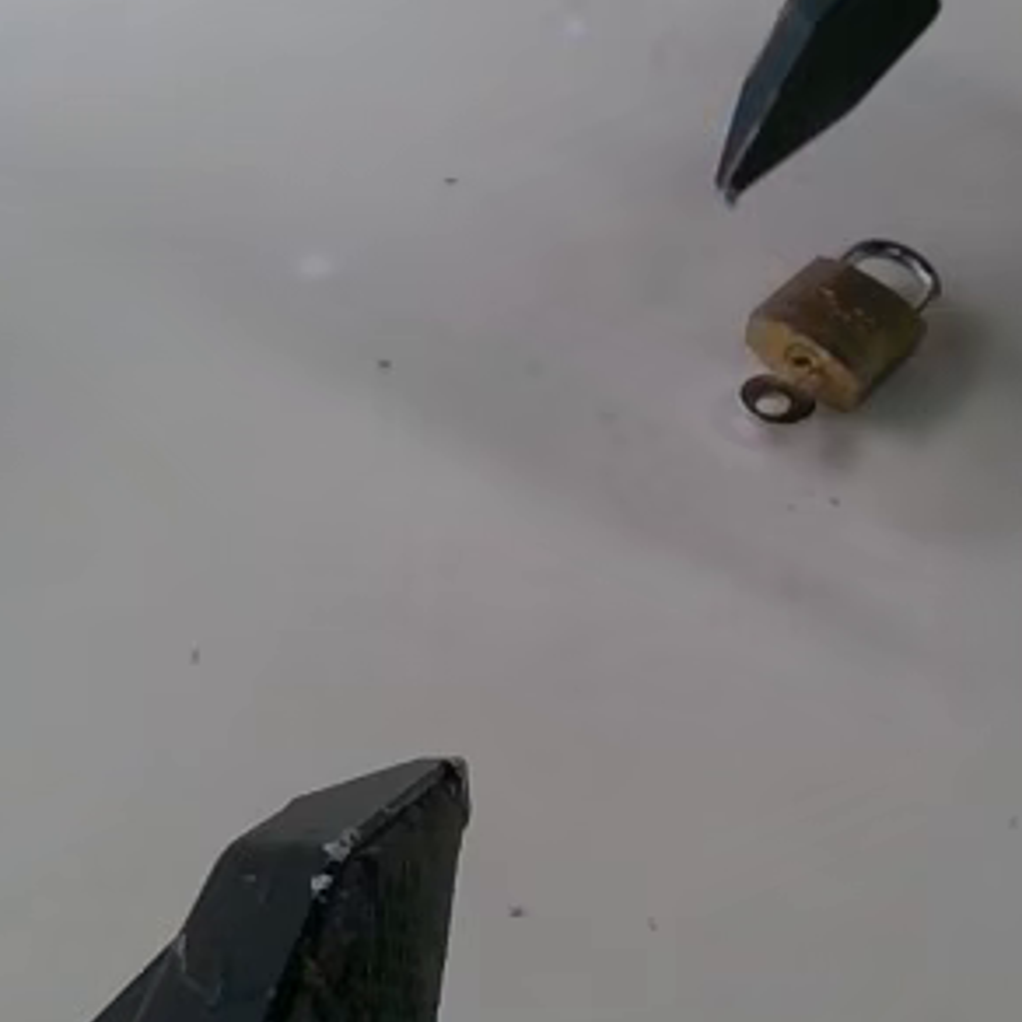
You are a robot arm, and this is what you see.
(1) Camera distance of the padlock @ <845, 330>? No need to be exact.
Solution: 24 centimeters
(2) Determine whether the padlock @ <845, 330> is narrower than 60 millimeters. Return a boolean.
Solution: true
